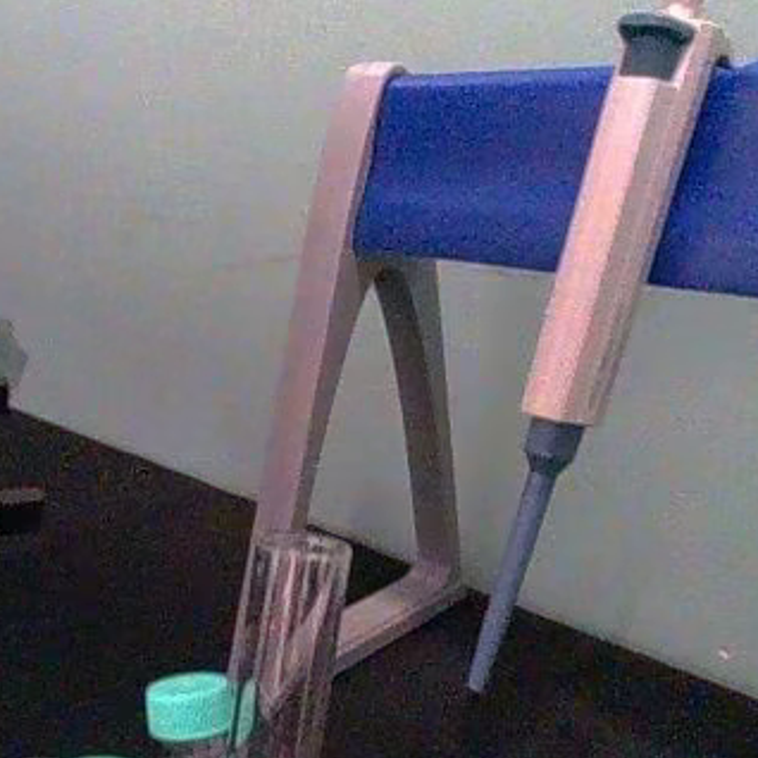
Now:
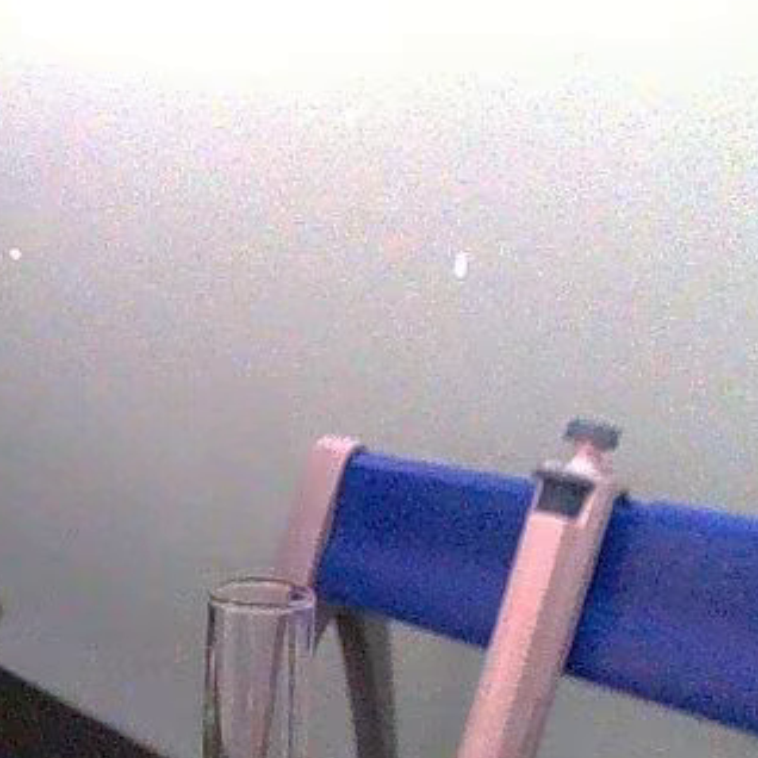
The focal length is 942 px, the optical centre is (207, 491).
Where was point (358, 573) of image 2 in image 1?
[401, 213]
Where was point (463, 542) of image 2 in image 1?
[523, 154]
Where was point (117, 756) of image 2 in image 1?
[157, 484]
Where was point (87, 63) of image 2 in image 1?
out of view
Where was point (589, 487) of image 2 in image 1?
[688, 36]
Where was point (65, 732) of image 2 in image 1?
[102, 467]
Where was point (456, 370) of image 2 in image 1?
out of view
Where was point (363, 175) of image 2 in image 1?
out of view
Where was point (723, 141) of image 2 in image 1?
out of view
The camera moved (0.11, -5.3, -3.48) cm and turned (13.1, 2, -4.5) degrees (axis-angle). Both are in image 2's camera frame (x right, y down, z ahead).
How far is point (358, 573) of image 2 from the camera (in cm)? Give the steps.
In image 1: (401, 213)
Lens distortion: small
Without the rotation = (401, 213) rotated by (-13.1, -2, 4.5) degrees = (372, 451)
Shift in y = 451 − 573 = -122 px
Pixels from centre = 451 − 491 = -40 px
Depth = (focal length × move down − pixels from centre × move ahead) / shift = (942 × (-5.3) − (-40) × (-3.48)) / (-122) = (-4992.6 − 139.2) / (-122) = -5131.8 / (-122) = 42.1 cm
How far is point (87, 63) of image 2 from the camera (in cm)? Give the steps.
In image 1: out of view, so can't triangulate
Depth by eye ≈ 71.0 cm
